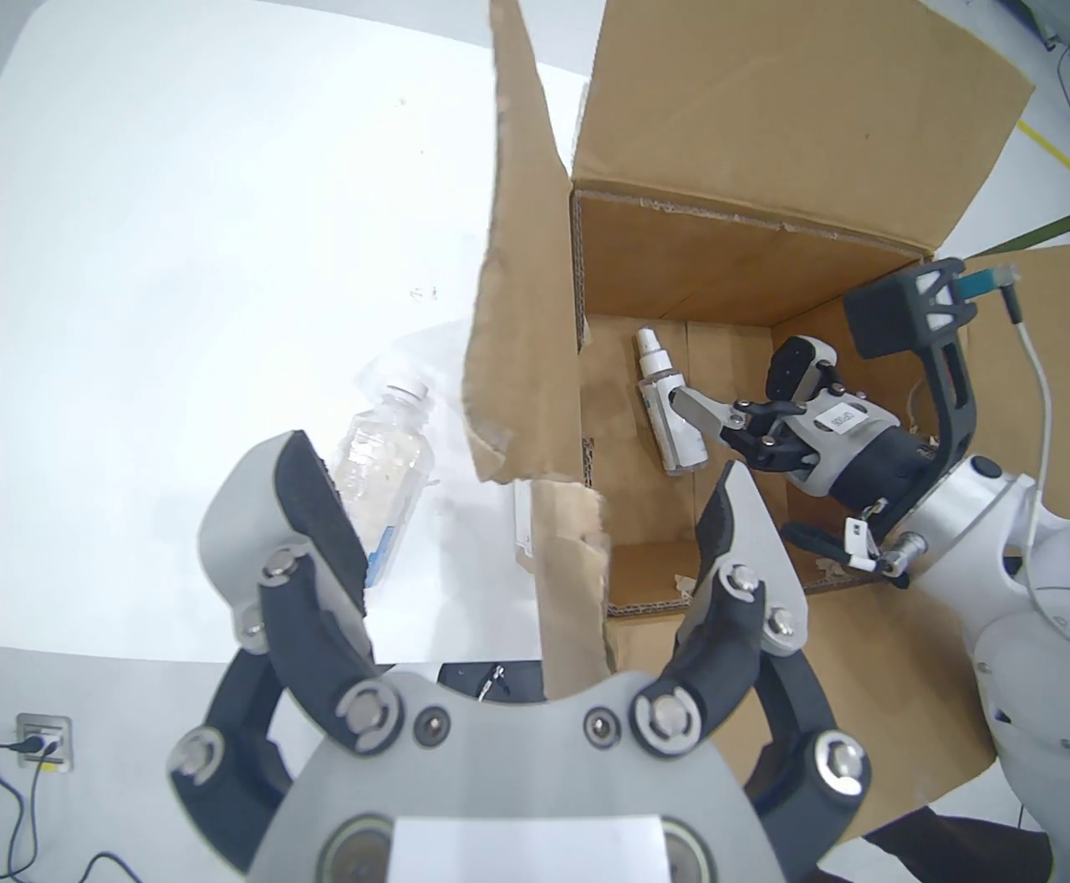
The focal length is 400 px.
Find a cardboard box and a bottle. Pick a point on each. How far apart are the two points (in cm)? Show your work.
Cardboard box: pixel (766, 157), depth ≈ 23.4 cm
Bottle: pixel (681, 446), depth ≈ 36.6 cm
Offset across the image ≈ 17.8 cm
Depth offset = 36.6 - 23.4 = 13.2 cm
Distance = sqrt(offset across the image^2 + depth offset^2) = sqrt(17.8^2 + 13.2^2) = 22.2 cm
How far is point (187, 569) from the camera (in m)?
0.290
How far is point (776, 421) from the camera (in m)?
0.262
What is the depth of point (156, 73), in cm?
30.8
